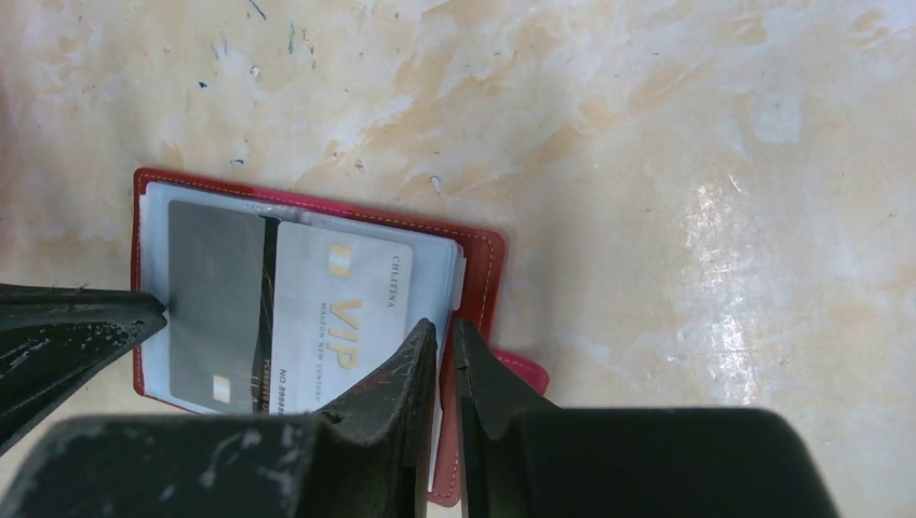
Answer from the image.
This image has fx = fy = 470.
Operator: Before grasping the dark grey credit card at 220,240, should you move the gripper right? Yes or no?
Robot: no
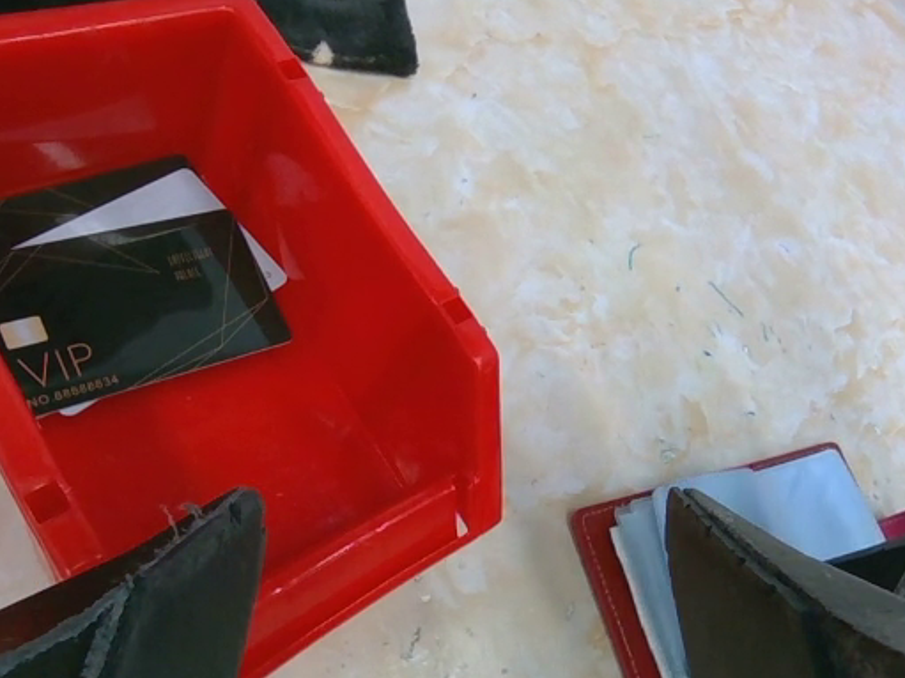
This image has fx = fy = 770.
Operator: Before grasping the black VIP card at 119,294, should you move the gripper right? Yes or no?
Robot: no
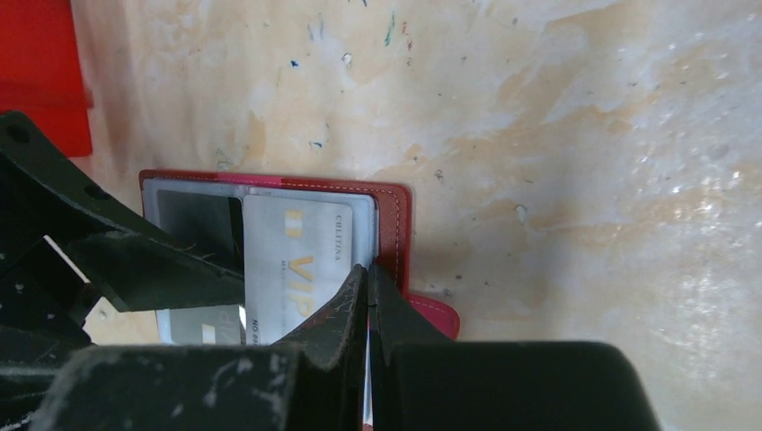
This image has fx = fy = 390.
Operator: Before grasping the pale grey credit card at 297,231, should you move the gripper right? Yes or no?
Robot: no
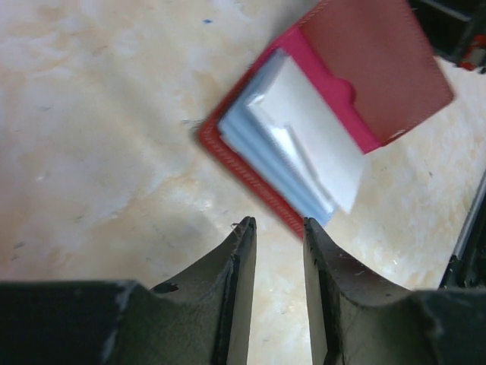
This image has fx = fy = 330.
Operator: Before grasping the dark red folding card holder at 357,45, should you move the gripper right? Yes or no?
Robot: yes
